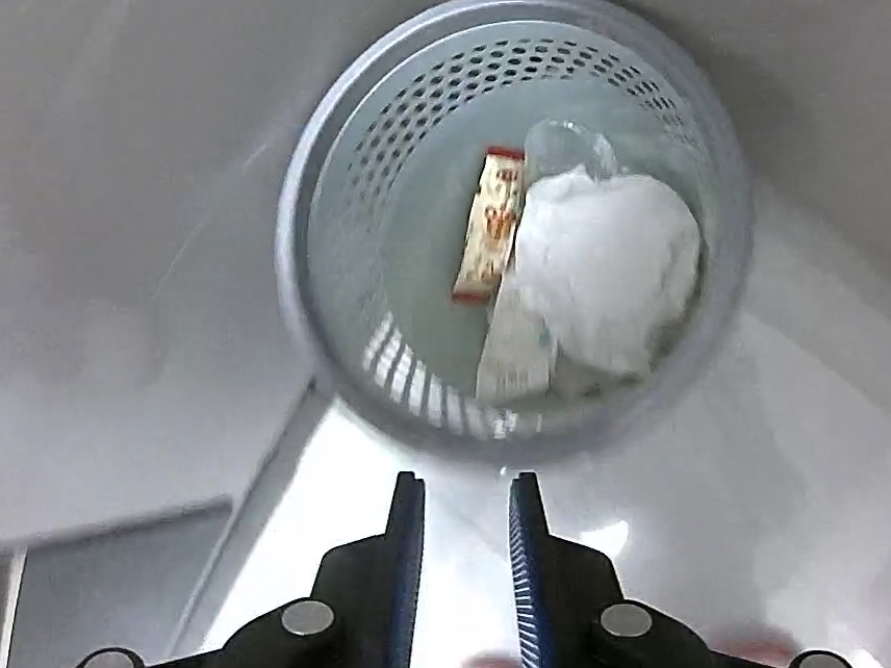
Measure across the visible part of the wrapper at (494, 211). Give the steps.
Physical size ≈ 12.3 cm
Edge pixels: (472, 303), (510, 150)
Size in pixels = sqrt((510 - 472)^2 + (303 - 150)^2) = 158 px
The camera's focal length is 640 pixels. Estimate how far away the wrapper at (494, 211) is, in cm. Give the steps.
Depth = focal length * physical size / size in pixels = 640 * 12.3 / 158 = 49.8 cm
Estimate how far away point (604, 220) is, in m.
0.458
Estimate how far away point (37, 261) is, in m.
0.279
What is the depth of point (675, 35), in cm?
30.1
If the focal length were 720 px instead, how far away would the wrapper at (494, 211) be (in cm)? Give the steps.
Depth = focal length * physical size / size in pixels = 720 * 12.3 / 158 = 56.1 cm
